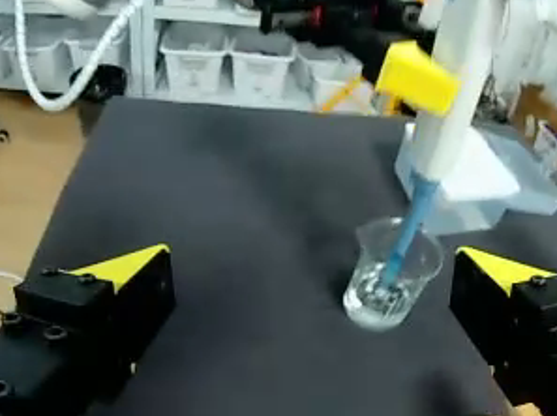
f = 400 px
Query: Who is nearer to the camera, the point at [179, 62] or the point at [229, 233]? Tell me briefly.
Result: The point at [229, 233] is closer to the camera.
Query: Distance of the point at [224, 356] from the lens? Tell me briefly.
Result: About 29.9 cm.
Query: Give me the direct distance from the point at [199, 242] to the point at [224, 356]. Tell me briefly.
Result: Approximately 12.1 cm.
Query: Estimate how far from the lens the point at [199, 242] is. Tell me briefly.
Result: Roughly 37.8 cm from the viewpoint.
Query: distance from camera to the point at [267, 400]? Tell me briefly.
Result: The point at [267, 400] sits about 27.7 cm away.
